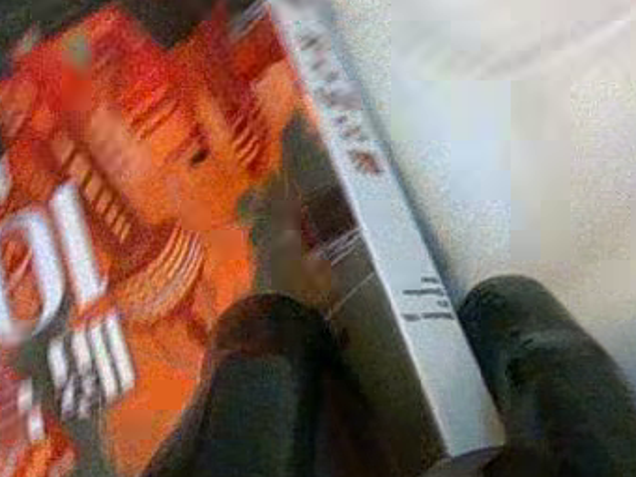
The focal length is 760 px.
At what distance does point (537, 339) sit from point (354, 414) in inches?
0.88

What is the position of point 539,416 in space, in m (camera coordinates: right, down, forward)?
(0.021, 0.017, 0.070)

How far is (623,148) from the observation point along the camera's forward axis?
100 mm

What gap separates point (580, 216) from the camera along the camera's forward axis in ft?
0.325

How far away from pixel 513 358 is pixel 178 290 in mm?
55

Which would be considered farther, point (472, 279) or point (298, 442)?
point (472, 279)

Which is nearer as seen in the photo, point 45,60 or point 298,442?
point 298,442

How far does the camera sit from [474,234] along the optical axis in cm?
10.4

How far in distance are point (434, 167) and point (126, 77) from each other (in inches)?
2.27

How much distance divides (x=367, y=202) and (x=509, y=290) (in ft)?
0.068

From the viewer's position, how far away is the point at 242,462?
0.064 metres

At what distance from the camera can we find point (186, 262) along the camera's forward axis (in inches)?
4.59

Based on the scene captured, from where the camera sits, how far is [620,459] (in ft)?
0.202

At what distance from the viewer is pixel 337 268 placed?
0.096 meters

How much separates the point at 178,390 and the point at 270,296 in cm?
2.5

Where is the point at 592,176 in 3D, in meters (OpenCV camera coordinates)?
(0.036, -0.008, 0.100)

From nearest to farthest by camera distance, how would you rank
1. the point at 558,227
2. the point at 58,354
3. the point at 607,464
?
1. the point at 607,464
2. the point at 558,227
3. the point at 58,354

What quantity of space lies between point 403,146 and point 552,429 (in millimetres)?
54

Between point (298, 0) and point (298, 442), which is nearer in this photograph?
point (298, 442)

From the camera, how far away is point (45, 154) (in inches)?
5.36

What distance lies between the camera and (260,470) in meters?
0.063

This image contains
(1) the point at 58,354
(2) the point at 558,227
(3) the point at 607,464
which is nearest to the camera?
(3) the point at 607,464

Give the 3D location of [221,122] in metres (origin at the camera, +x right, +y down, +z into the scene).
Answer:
(-0.015, -0.018, 0.120)
